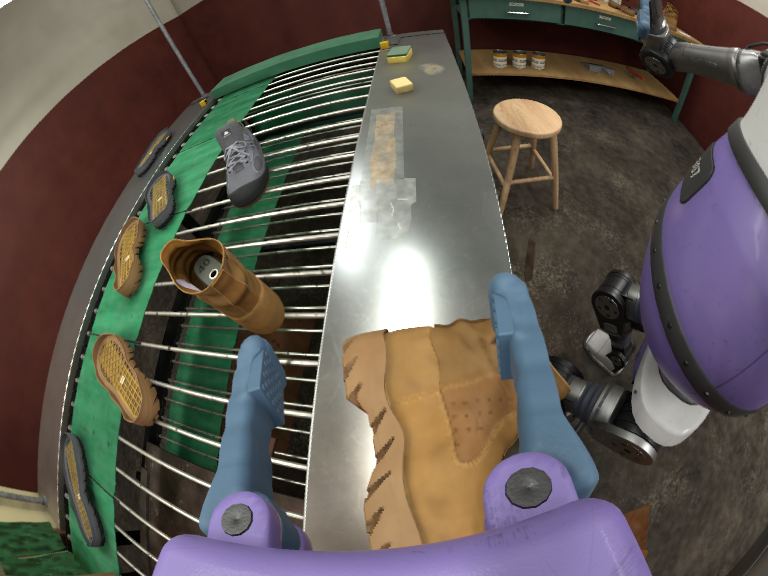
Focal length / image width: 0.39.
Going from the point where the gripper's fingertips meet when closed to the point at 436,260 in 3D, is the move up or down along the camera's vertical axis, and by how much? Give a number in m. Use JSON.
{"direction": "up", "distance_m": 0.057}

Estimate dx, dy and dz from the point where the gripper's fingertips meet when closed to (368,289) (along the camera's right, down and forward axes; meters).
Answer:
(-0.018, -0.018, 0.264)

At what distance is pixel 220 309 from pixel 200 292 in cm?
6.9

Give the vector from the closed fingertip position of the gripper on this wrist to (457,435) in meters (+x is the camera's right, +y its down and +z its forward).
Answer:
(0.062, 0.100, 0.084)

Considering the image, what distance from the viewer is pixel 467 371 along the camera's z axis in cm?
24.9

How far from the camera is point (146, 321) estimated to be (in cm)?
150.9

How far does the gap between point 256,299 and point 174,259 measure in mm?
141

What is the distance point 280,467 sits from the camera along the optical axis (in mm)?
985

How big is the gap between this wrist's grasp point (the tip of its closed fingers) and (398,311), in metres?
0.241

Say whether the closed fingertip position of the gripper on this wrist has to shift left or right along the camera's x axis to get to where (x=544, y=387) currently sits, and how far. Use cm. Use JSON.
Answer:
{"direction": "right", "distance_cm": 4.4}

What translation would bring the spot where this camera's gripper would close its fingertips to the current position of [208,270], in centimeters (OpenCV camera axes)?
(-23.1, -4.3, 21.6)

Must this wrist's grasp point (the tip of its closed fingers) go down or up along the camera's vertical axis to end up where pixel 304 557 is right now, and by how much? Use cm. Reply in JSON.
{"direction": "down", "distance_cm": 2.3}

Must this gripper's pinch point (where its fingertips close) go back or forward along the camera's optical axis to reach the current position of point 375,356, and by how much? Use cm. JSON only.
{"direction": "forward", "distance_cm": 13.5}

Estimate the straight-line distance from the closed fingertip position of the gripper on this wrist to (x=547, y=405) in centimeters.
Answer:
8.4

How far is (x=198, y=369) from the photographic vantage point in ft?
2.805

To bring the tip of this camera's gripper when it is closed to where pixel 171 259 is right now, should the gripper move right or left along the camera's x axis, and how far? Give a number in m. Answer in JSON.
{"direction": "left", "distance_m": 0.293}

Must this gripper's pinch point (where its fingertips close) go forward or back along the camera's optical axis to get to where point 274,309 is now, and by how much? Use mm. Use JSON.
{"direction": "forward", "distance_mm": 264}

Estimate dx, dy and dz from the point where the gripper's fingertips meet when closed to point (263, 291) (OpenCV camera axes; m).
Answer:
(-0.161, -0.015, 0.249)

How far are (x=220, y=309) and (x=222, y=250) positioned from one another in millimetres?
85

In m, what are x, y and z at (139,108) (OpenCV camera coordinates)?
(-1.806, -1.326, 1.396)
